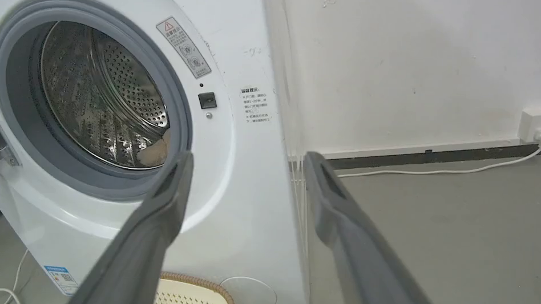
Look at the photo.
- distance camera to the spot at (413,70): 818 mm
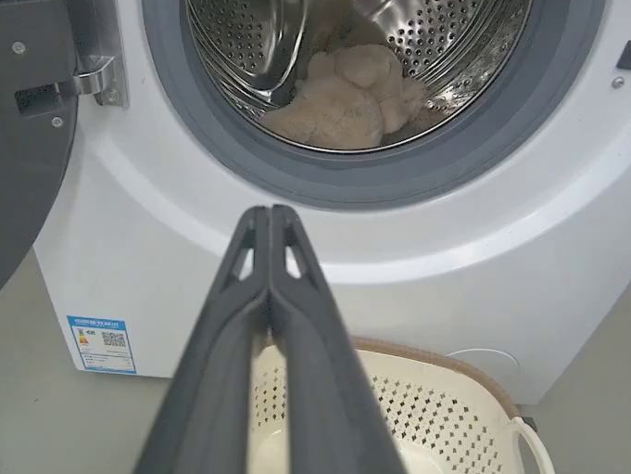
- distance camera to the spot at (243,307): 78 mm
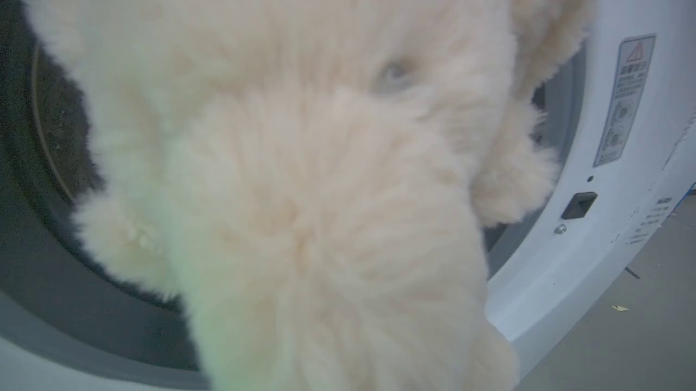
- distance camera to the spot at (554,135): 142 mm
